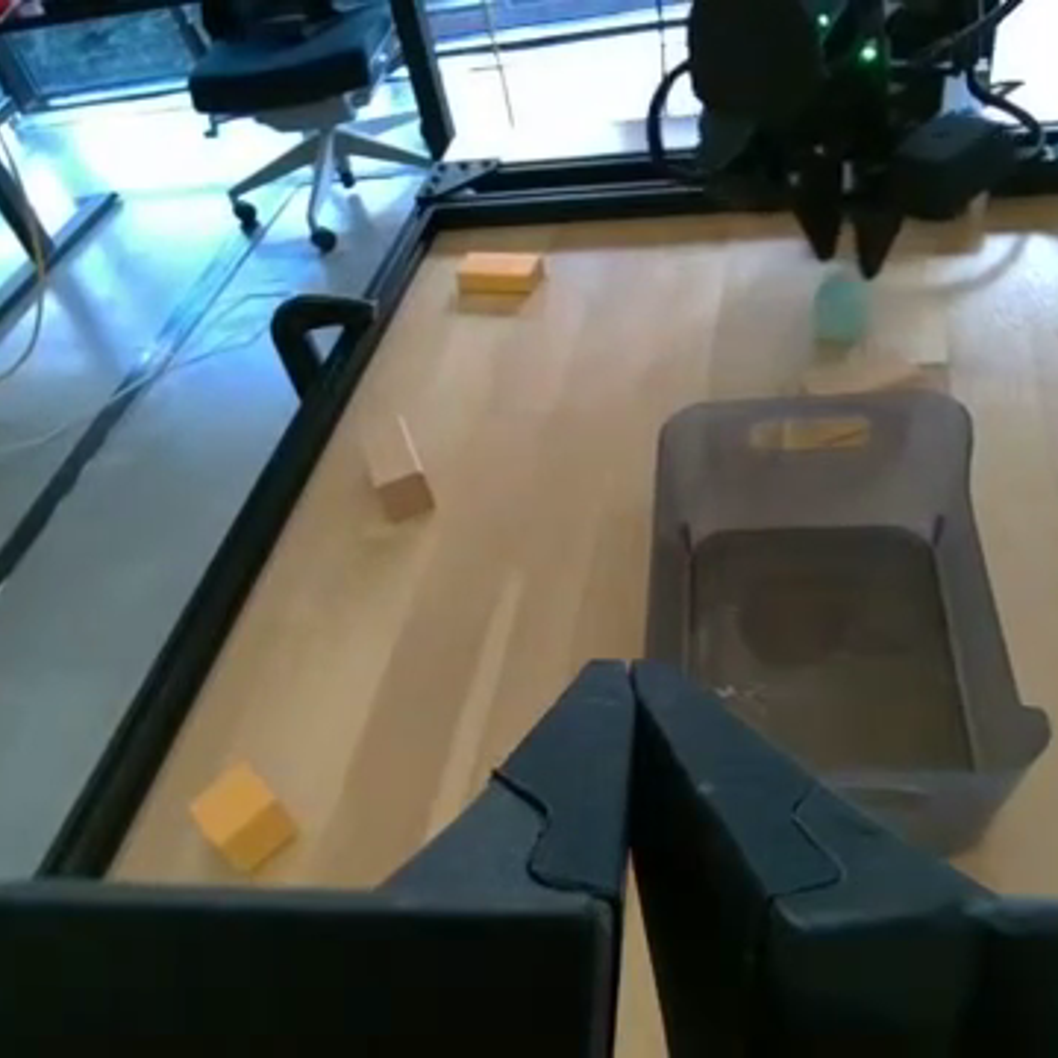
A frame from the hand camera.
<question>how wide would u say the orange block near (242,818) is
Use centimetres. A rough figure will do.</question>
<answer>Probably around 4 centimetres.</answer>
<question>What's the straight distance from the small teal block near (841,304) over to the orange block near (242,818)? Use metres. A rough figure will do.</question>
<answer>I get 0.48 metres.</answer>
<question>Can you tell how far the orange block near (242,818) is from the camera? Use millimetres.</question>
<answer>I'd estimate 416 millimetres.</answer>
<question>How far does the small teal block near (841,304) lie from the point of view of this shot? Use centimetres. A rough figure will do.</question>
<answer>The camera is 63 centimetres from the small teal block near (841,304).</answer>
